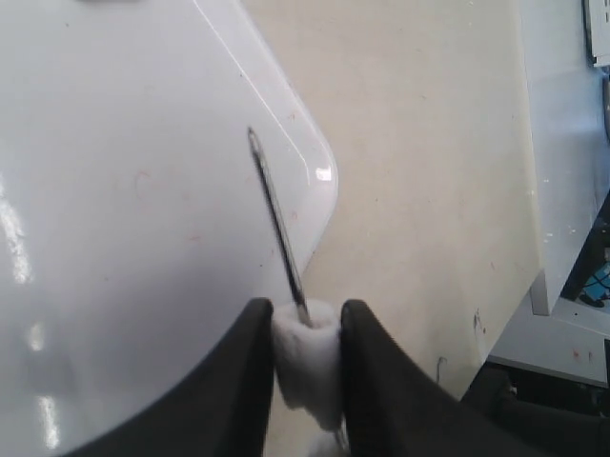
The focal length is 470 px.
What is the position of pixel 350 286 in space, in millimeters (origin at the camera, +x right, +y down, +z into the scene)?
(31, 52, 307)

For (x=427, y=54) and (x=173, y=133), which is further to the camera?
(x=427, y=54)

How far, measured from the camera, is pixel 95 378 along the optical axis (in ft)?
0.542

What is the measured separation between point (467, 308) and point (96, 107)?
0.411 m

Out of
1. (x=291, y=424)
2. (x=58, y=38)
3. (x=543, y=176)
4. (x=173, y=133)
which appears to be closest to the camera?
(x=58, y=38)

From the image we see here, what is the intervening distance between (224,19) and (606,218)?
57.88 inches

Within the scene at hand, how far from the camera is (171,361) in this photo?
189 mm

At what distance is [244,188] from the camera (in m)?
0.231

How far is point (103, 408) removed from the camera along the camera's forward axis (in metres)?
0.166

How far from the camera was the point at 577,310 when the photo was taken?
1445mm

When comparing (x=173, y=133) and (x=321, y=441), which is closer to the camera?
(x=173, y=133)

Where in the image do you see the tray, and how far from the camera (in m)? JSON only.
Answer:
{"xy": [115, 190], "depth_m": 0.177}

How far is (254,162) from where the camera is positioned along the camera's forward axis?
0.780ft

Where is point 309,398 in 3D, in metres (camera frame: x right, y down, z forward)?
(0.001, 0.043, 0.106)

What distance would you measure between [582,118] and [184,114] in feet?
4.191

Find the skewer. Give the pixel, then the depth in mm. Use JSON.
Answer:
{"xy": [276, 214], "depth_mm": 249}

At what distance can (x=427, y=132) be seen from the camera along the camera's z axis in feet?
1.411

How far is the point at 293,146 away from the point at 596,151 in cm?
141.4

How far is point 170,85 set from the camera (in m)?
0.201
